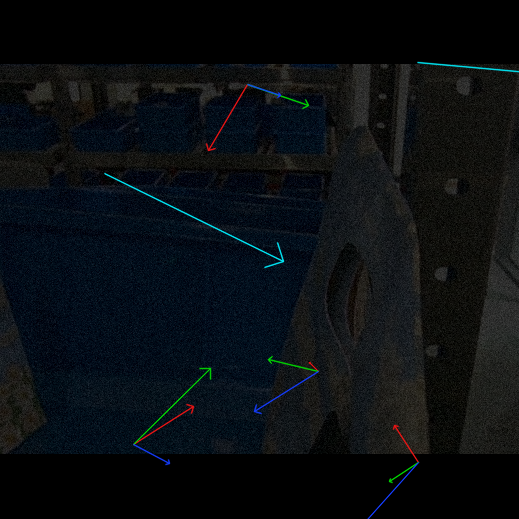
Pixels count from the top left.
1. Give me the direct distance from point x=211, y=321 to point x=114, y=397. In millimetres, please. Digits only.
119
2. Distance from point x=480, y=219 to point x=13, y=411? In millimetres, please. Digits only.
375
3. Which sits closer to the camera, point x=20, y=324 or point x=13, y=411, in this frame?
point x=13, y=411
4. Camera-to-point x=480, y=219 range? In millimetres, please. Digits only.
267
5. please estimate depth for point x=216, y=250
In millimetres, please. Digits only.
457
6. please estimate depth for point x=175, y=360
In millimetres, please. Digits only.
486
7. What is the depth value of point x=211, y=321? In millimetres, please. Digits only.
472
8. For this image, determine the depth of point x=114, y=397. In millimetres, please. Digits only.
478
